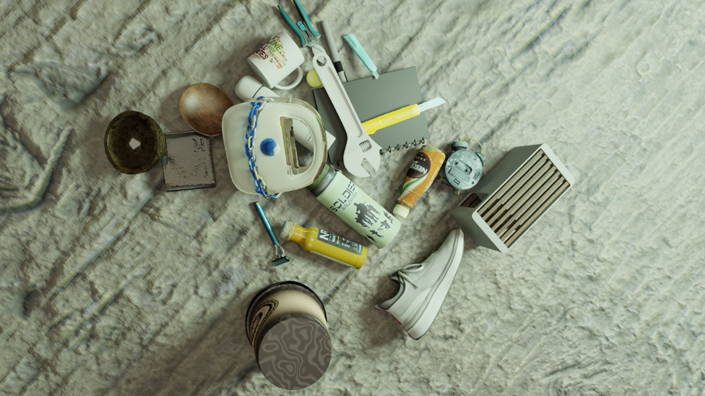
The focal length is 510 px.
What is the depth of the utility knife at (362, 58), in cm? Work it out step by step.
Edges: (346, 34), (379, 76)
Physical span parallel to the image plane ≈ 11.4 cm
Apparent span = √((379 - 346)² + (76 - 34)²) = 53 px
Distance = focal length × physical span / apparent span = 510 × 11.4 / 53 = 109.7 cm
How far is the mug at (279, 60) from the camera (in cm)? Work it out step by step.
Edges: (264, 44), (297, 85)
Physical span parallel to the image plane ≈ 10.7 cm
Apparent span = √((297 - 264)² + (85 - 44)²) = 53 px
Distance = focal length × physical span / apparent span = 510 × 10.7 / 53 = 103.0 cm
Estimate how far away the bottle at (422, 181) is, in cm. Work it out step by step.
Edges: (436, 148), (396, 215)
Physical span parallel to the image plane ≈ 17.3 cm
Apparent span = √((436 - 396)² + (215 - 148)²) = 78 px
Distance = focal length × physical span / apparent span = 510 × 17.3 / 78 = 113.1 cm
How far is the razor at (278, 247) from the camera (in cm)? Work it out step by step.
Edges: (253, 203), (285, 263)
Physical span parallel to the image plane ≈ 14.4 cm
Apparent span = √((285 - 253)² + (263 - 203)²) = 68 px
Distance = focal length × physical span / apparent span = 510 × 14.4 / 68 = 108.0 cm
